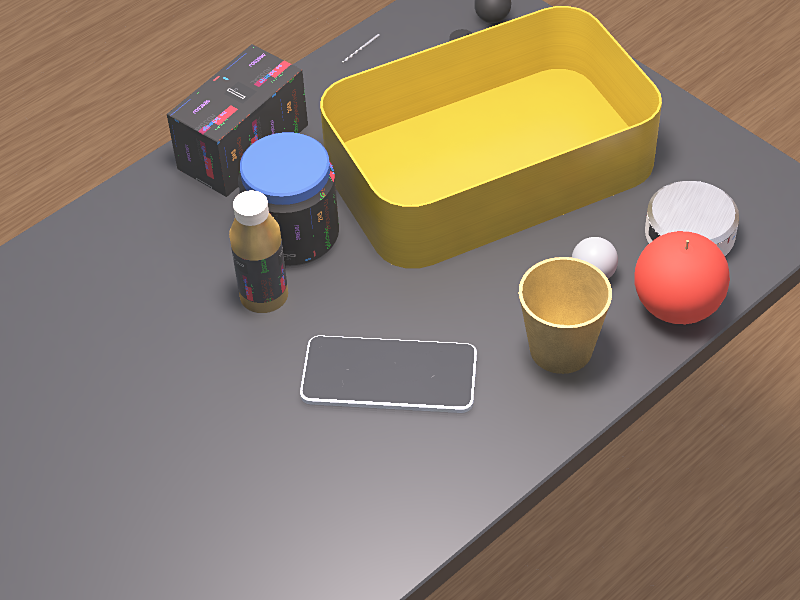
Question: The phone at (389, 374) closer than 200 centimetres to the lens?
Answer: Yep

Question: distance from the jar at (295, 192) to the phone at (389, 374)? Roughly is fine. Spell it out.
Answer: Eighteen centimetres

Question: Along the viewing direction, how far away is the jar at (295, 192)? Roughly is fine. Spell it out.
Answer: One hundred forty-three centimetres

